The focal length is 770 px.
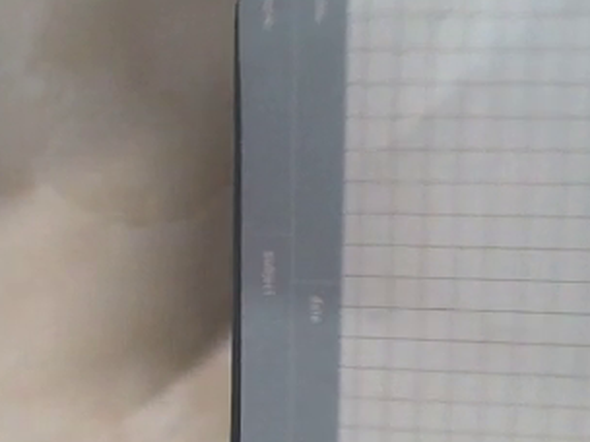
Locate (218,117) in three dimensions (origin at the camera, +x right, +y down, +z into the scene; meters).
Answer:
(-0.016, -0.021, 0.160)

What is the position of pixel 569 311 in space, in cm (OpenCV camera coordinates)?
(4.3, 1.4, 12.0)

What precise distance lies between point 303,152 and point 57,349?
0.062 m

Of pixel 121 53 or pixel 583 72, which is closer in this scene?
pixel 583 72

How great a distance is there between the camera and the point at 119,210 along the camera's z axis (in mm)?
148

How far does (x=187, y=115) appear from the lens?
0.156m

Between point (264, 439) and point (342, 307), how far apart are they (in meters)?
0.026

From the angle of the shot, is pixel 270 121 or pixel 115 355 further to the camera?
pixel 115 355

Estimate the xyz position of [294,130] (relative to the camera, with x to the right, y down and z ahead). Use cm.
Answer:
(0.0, -1.4, 12.1)

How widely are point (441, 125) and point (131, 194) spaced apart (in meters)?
0.063

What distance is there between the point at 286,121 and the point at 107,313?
2.17 inches

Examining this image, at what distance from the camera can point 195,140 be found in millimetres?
157

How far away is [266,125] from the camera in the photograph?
4.76 inches

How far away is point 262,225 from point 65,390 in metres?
0.054

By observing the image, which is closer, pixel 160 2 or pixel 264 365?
pixel 264 365

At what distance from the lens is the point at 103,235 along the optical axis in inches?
5.78

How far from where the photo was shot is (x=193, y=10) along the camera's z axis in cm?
15.6

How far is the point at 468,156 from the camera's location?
0.392ft

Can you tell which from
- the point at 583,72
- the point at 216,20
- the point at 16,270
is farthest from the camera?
the point at 216,20

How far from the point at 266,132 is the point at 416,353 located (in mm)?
42

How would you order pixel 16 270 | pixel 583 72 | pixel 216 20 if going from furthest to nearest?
pixel 216 20 → pixel 16 270 → pixel 583 72

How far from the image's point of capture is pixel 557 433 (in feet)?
0.396

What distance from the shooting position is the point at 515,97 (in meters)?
0.119
